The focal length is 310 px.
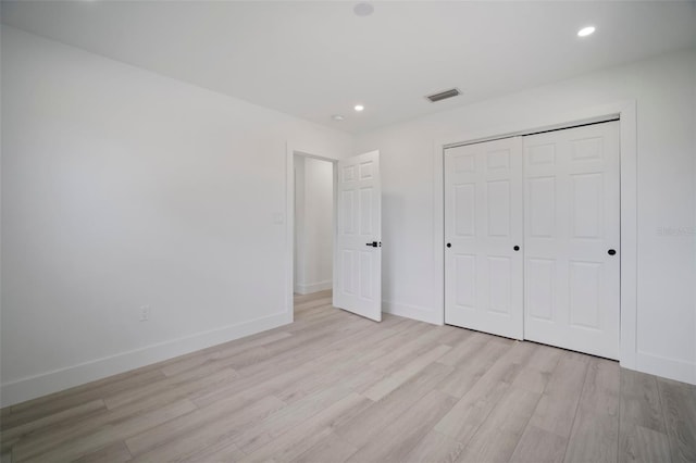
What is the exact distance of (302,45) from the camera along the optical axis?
2.28 metres

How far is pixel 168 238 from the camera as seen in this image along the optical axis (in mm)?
2770

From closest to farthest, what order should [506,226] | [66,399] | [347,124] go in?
[66,399]
[506,226]
[347,124]

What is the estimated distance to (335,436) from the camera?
172 cm

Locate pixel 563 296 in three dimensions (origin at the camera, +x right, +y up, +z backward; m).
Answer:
(2.05, -0.62, -2.90)

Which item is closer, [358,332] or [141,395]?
[141,395]

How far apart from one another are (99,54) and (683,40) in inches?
173

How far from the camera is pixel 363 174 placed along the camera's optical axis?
3.94 metres

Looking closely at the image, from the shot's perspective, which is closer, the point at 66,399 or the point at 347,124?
the point at 66,399

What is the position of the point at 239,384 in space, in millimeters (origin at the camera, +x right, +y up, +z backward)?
(-819, -1157, -2312)

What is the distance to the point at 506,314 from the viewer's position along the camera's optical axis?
321 centimetres

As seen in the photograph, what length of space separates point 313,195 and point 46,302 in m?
3.86

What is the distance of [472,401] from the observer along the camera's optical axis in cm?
206

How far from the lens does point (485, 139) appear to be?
3.33m

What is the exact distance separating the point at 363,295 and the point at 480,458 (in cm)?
245

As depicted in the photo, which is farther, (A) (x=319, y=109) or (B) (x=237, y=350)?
(A) (x=319, y=109)

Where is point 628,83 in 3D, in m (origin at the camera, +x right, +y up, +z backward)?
(2.33, 1.23, -2.54)

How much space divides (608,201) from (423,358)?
212cm

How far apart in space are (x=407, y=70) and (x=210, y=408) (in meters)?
2.99

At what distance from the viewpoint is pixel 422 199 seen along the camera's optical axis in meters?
3.79

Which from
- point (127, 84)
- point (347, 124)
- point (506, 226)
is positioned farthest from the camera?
point (347, 124)

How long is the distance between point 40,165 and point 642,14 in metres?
4.17

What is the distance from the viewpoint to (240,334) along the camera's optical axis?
128 inches
